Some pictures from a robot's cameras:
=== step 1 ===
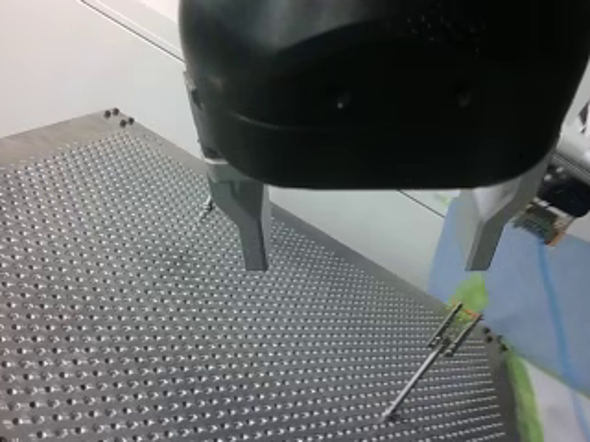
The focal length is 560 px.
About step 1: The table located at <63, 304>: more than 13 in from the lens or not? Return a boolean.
True
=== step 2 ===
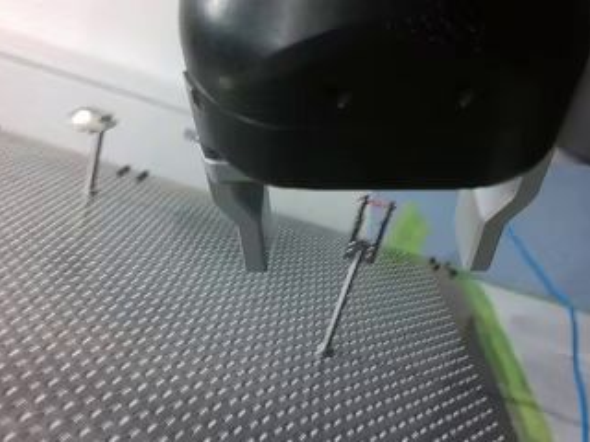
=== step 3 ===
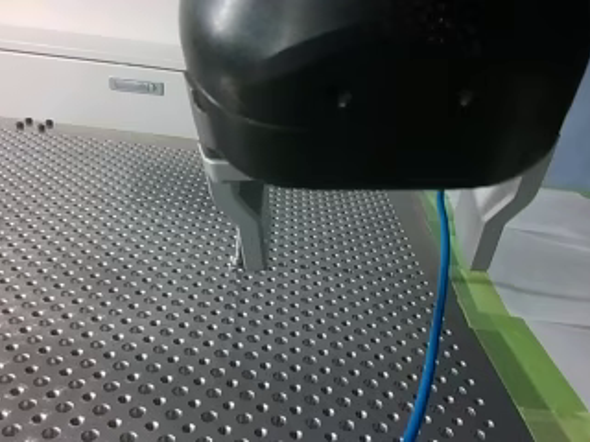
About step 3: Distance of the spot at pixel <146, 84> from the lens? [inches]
50.5 in
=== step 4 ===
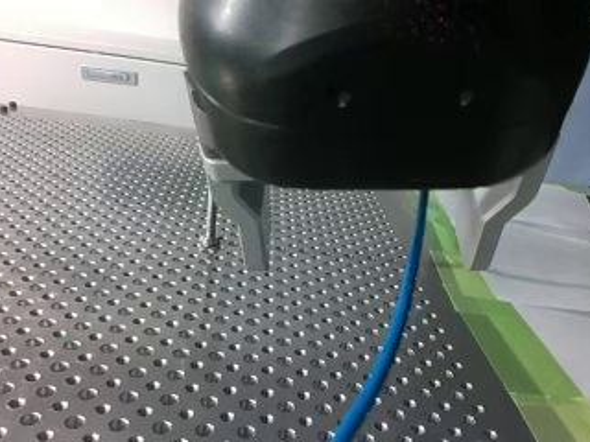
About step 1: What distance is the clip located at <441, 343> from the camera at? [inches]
23.8 in
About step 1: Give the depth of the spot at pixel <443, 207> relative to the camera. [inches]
55.4 in
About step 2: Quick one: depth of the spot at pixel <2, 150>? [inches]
33.2 in
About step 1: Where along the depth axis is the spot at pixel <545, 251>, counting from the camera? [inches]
53.0 in
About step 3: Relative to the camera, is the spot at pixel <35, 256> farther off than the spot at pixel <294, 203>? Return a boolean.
False
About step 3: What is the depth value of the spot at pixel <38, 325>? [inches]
15.2 in
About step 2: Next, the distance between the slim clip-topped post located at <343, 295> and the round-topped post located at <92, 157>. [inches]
16.5 in
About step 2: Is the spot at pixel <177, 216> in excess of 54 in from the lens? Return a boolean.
False
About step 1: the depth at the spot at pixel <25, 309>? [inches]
20.4 in
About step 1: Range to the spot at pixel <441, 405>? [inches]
28.2 in
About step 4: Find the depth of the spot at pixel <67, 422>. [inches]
10.5 in
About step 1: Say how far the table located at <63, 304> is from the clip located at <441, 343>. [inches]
15.4 in
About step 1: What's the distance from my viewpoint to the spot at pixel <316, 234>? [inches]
39.1 in
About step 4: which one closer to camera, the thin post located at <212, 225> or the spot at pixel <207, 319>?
The spot at pixel <207, 319>
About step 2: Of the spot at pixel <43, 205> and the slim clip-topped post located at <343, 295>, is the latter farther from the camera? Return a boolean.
False
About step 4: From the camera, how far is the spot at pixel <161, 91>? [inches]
49.5 in
